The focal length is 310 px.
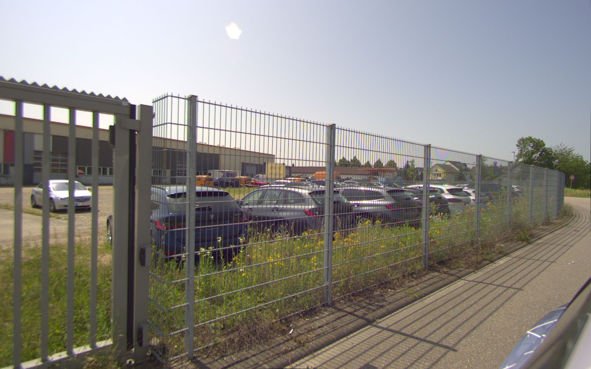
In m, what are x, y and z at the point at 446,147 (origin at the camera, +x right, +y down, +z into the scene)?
(2.86, -0.60, 5.63)

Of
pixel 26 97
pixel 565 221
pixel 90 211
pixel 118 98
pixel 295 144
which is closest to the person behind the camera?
pixel 26 97

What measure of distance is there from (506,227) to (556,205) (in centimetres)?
687

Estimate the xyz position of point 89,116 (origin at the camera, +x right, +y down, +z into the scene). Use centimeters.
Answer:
(-146, -45, 222)

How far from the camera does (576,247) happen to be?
7.35 metres

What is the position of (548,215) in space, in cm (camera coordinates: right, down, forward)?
(982, 126, 1168)

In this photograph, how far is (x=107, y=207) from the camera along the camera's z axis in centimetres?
235

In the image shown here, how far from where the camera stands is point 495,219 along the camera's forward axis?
839 centimetres

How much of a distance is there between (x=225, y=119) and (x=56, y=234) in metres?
9.80

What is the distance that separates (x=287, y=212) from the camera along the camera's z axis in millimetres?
6919

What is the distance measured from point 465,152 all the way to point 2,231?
6.95m

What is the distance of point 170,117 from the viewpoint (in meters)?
2.41

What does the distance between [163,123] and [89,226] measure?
10.8 metres

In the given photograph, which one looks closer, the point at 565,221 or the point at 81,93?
the point at 81,93

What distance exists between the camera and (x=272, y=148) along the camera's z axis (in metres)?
2.91

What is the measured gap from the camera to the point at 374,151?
4.16 meters

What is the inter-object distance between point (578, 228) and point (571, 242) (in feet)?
12.6

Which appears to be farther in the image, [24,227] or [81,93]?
[81,93]

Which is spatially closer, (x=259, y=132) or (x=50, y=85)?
(x=50, y=85)

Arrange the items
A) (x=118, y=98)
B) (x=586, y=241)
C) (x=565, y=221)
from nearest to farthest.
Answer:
(x=118, y=98) → (x=586, y=241) → (x=565, y=221)

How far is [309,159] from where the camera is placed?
10.8ft

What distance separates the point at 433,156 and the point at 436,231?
2.26 metres

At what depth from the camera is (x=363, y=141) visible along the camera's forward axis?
393 cm
